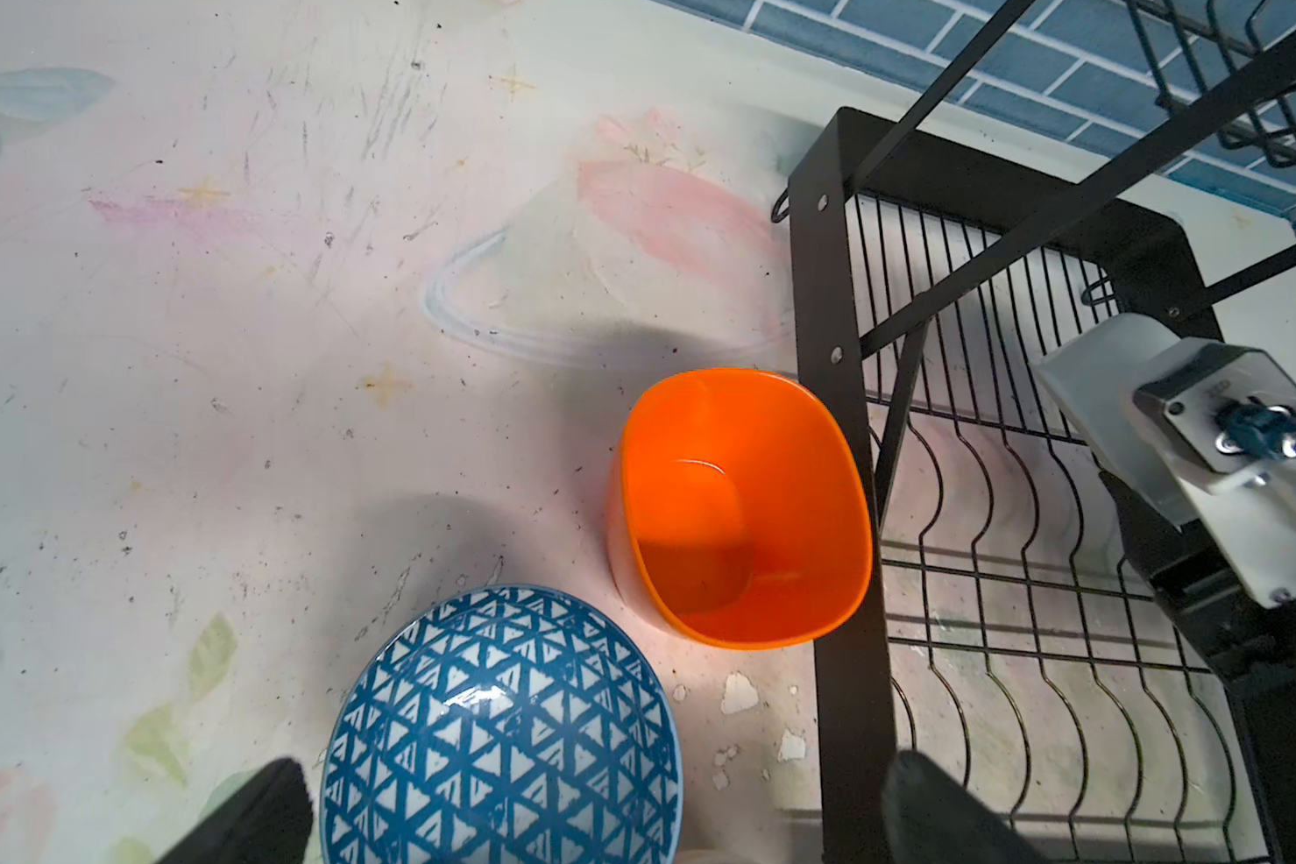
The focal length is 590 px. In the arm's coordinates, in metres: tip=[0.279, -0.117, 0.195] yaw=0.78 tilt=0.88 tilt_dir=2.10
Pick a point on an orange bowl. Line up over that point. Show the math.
Orange bowl: pixel (739, 520)
Where the gripper would land: (481, 710)
Offset right in the picture ≈ 0.139 m
Offset up in the picture ≈ 0.086 m
Picture right, in the arm's axes = (cos(yaw), sin(yaw)) = (cos(0.78), sin(0.78)) = (0.711, 0.703)
Picture up, in the arm's axes = (-sin(yaw), cos(yaw)) = (-0.703, 0.711)
Move = offset right * picture right + offset up * picture up = 0.139 * (0.711, 0.703) + 0.086 * (-0.703, 0.711) = (0.038, 0.159) m
Target = tip + move = (0.279, -0.117) + (0.038, 0.159) = (0.317, 0.042) m
Length of the move = sqrt(0.038^2 + 0.159^2) = 0.163 m
Lined up before moving (within 0.02 m)? 0.163 >= 0.02, so no
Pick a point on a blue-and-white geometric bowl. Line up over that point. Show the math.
Blue-and-white geometric bowl: pixel (505, 765)
Where the gripper would land: (481, 710)
Offset right in the picture ≈ 0.011 m
Offset up in the picture ≈ -0.019 m
Picture right, in the arm's axes = (cos(yaw), sin(yaw)) = (cos(0.78), sin(0.78)) = (0.711, 0.703)
Picture up, in the arm's axes = (-sin(yaw), cos(yaw)) = (-0.703, 0.711)
Move = offset right * picture right + offset up * picture up = 0.011 * (0.711, 0.703) + (-0.019) * (-0.703, 0.711) = (0.021, -0.006) m
Target = tip + move = (0.279, -0.117) + (0.021, -0.006) = (0.300, -0.123) m
Length of the move = sqrt(0.021^2 + (-0.006)^2) = 0.022 m
Lined up before moving (within 0.02 m)? 0.022 >= 0.02, so no
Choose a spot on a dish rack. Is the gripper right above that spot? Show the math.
Dish rack: pixel (1060, 648)
Where the gripper would land: (481, 710)
Offset right in the picture ≈ 0.336 m
Offset up in the picture ≈ 0.026 m
Picture right, in the arm's axes = (cos(yaw), sin(yaw)) = (cos(0.78), sin(0.78)) = (0.711, 0.703)
Picture up, in the arm's axes = (-sin(yaw), cos(yaw)) = (-0.703, 0.711)
Move = offset right * picture right + offset up * picture up = 0.336 * (0.711, 0.703) + 0.026 * (-0.703, 0.711) = (0.221, 0.255) m
Target = tip + move = (0.279, -0.117) + (0.221, 0.255) = (0.500, 0.138) m
Length of the move = sqrt(0.221^2 + 0.255^2) = 0.337 m
Lined up (within 0.02 m)? 0.337 >= 0.02, so no
